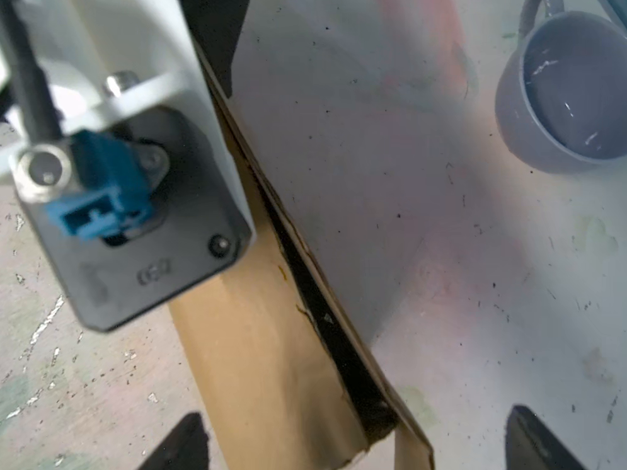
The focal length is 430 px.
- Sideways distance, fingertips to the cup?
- 20.9 centimeters to the right, roughly.
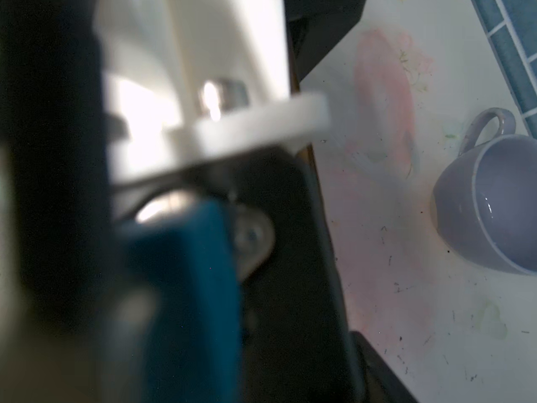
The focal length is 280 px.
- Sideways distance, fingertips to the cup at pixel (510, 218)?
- 27.3 centimeters to the right, roughly.
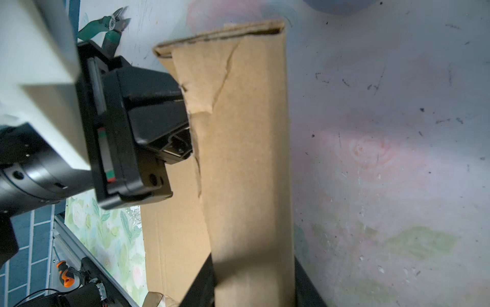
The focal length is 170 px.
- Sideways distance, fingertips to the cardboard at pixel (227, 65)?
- 0.8 centimeters to the left, roughly.
